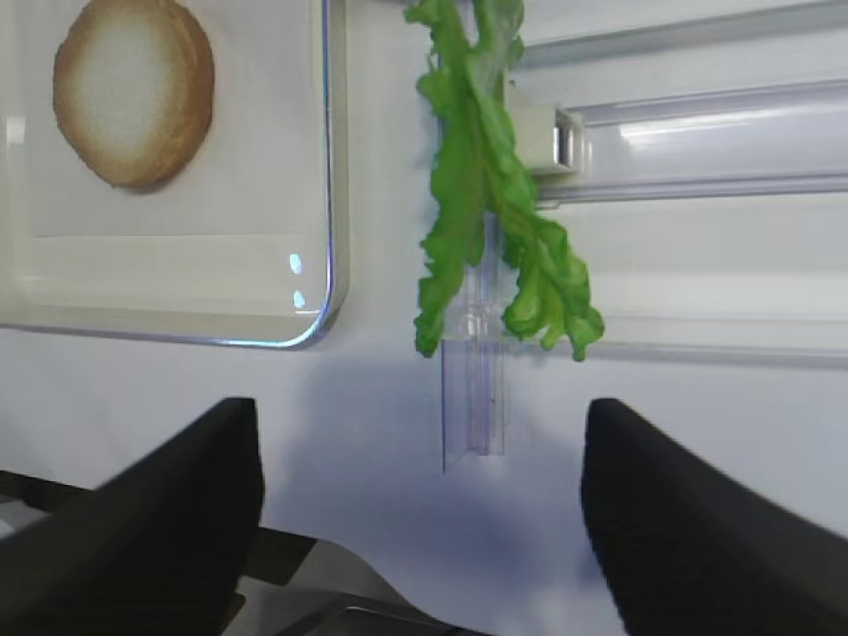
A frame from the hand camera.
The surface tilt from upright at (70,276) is 89°.
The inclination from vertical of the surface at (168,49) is 89°.
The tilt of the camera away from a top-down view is 26°.
